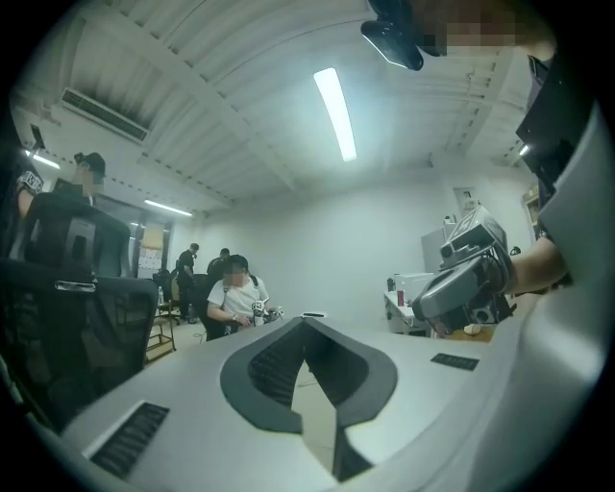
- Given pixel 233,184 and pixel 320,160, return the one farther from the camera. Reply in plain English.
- Pixel 233,184 is the more distant one.
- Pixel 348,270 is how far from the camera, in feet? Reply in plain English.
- Estimated at 7.2ft.
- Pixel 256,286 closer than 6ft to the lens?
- yes
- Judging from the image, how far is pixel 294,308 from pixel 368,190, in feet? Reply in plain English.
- 8.0ft or so.
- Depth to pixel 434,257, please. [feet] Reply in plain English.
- Roughly 4.8ft from the viewpoint.
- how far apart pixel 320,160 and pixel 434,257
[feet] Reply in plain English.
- Around 7.4ft, point to point.
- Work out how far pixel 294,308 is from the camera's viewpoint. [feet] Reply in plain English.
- Roughly 7.8ft.
